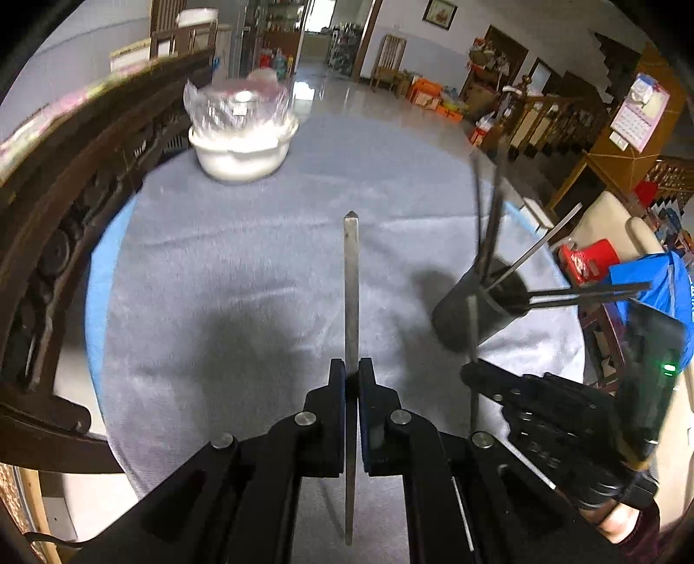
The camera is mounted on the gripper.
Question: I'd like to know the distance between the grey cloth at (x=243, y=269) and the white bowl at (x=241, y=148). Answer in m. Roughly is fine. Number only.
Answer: 0.18

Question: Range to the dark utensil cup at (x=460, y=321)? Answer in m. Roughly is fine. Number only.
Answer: 0.27

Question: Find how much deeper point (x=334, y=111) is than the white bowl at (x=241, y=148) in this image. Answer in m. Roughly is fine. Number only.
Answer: 1.94

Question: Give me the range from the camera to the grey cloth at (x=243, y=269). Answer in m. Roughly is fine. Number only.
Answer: 0.30

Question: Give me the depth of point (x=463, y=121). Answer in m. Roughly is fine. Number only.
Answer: 3.29

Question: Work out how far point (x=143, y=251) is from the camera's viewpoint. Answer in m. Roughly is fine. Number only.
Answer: 0.27

